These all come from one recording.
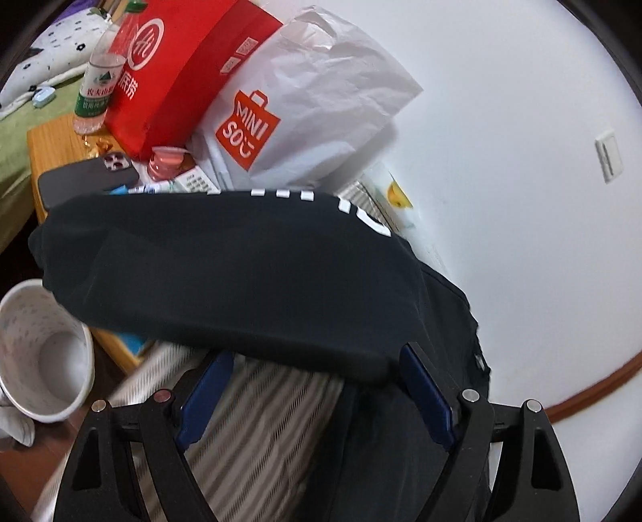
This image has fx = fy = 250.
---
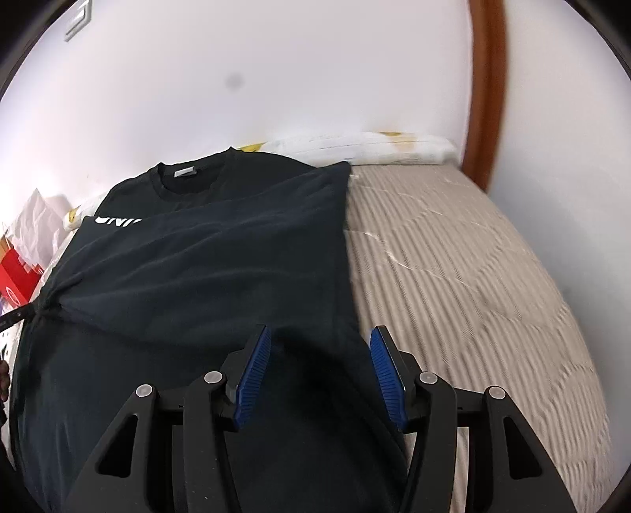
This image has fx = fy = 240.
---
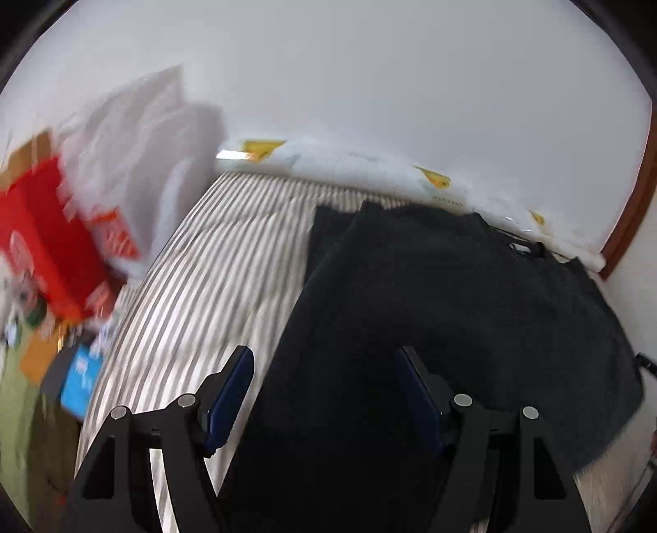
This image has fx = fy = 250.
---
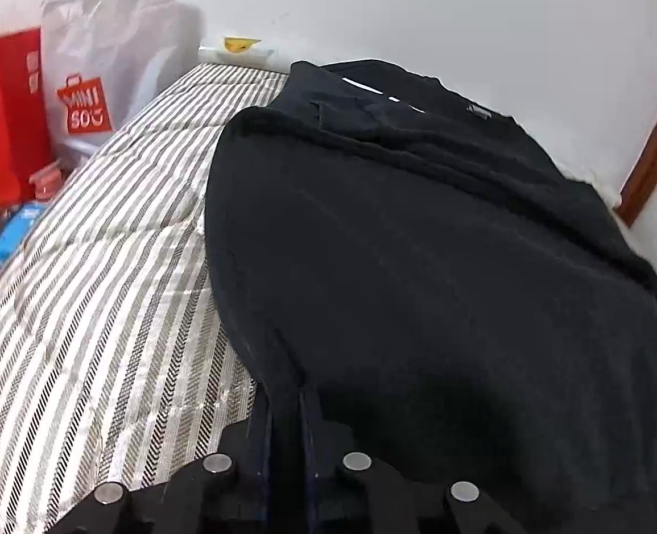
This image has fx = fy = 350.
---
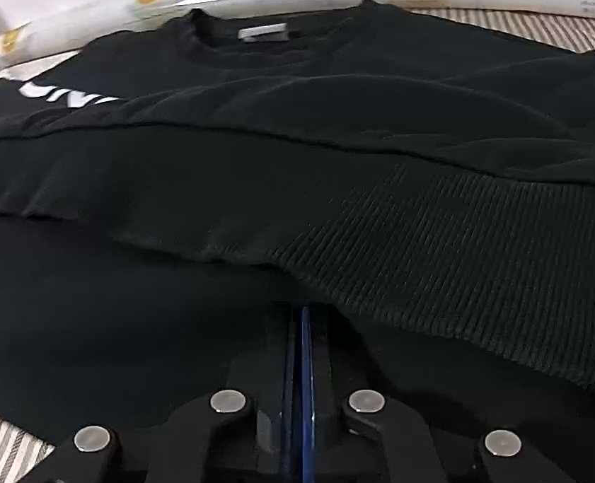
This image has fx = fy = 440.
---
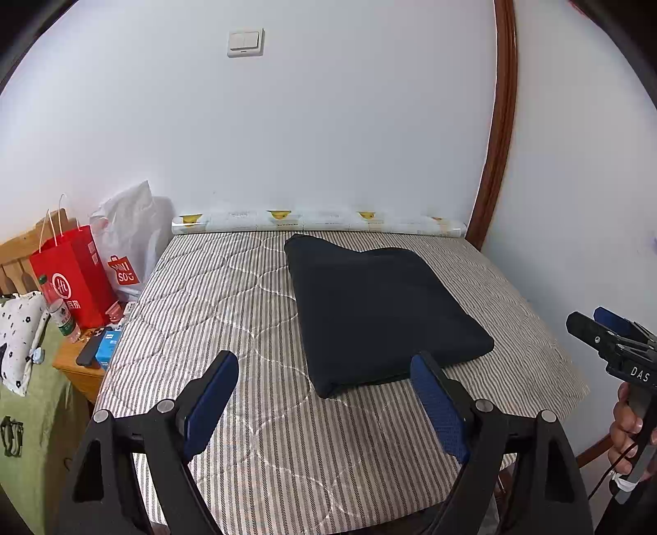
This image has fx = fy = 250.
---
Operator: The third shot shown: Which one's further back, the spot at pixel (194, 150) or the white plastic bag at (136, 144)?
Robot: The spot at pixel (194, 150).
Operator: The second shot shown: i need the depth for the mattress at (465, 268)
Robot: 21.2 cm.
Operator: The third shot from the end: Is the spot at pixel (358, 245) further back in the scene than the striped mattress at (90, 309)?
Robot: Yes.
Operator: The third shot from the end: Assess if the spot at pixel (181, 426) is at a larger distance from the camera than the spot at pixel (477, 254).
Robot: No.
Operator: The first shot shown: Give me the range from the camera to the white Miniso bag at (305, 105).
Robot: 23.3 cm.
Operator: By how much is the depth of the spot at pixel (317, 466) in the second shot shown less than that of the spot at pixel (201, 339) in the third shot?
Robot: 4.7 cm.
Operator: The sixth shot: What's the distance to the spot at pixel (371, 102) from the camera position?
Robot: 53.1 cm.
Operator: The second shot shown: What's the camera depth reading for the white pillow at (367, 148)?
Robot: 35.7 cm.
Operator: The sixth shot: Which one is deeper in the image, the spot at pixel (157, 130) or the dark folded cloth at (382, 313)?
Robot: The spot at pixel (157, 130).
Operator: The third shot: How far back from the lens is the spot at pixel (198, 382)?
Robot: 12.4 cm.
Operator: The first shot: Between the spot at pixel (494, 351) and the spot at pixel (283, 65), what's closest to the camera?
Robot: The spot at pixel (283, 65).
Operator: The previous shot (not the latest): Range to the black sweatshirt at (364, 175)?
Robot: 12.9 cm.
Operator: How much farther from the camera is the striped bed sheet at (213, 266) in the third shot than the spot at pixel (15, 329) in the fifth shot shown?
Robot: 3.5 cm.
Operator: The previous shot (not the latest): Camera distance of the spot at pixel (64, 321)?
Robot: 14.8 cm.
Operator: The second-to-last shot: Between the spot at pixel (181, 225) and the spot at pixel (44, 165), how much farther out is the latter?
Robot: 3.8 cm.
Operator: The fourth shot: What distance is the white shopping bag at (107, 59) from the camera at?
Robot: 33.4 cm.
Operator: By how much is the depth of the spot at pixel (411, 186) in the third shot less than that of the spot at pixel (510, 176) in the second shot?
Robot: 5.5 cm.
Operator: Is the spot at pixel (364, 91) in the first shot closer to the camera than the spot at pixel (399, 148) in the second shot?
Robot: Yes.
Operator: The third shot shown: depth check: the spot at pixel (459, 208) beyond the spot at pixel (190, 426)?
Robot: Yes.
